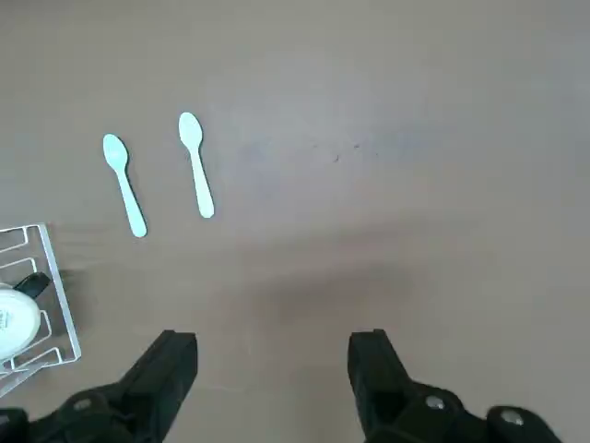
90 centimeters: is the green spoon near x=124, y=185 farther than that from the camera? If it isn't there, say N/A.
Answer: No
How much distance separates the camera from point x=223, y=47?
Answer: 51.8 centimeters
Please give distance of point x=48, y=259 from point x=118, y=58.
Answer: 33.0 centimeters
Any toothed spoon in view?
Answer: No
What's the camera depth reading for the blue spoon near x=195, y=164? If it isn't there, say N/A.
Answer: 53.8 centimeters
